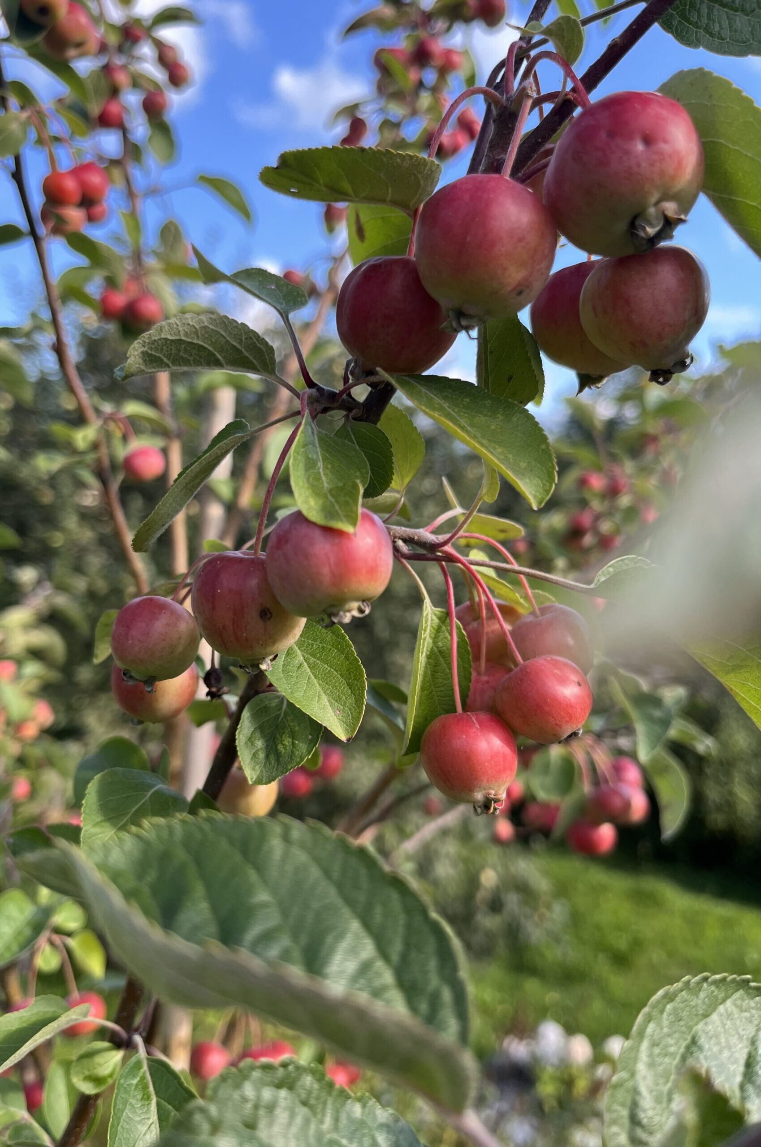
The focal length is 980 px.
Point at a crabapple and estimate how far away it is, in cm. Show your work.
Location: (624, 172)
Edges: (574, 243), (675, 101)
Size in pixels = sqrt((675 - 574)**2 + (243 - 101)**2) = 174 px
Physical size ~ 3.3 cm
Distance from the camera = focal length * physical size / size in pixels = 980 * 3.3 / 174 = 18.6 cm
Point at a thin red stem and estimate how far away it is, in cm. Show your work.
Location: (452, 636)
Edges: (442, 562), (459, 713)
Size in pixels = sqrt((459 - 442)**2 + (713 - 562)**2) = 152 px
Physical size ~ 3.5 cm
Distance from the camera = focal length * physical size / size in pixels = 980 * 3.5 / 152 = 22.6 cm
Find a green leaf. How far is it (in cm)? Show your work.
Location: (262, 950)
Edges: (58, 847), (465, 1022)
Size in pixels = sqrt((465 - 58)**2 + (1022 - 847)**2) = 443 px
Physical size ~ 6.0 cm
Distance from the camera = focal length * physical size / size in pixels = 980 * 6.0 / 443 = 13.3 cm
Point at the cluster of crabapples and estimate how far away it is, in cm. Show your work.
Location: (519, 243)
Edges: (340, 336), (698, 191)
Size in pixels = sqrt((698 - 340)**2 + (336 - 191)**2) = 386 px
Physical size ~ 7.4 cm
Distance from the camera = focal length * physical size / size in pixels = 980 * 7.4 / 386 = 18.8 cm
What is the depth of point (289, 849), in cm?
13.8
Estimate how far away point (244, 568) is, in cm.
21.0
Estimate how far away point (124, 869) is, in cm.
13.6
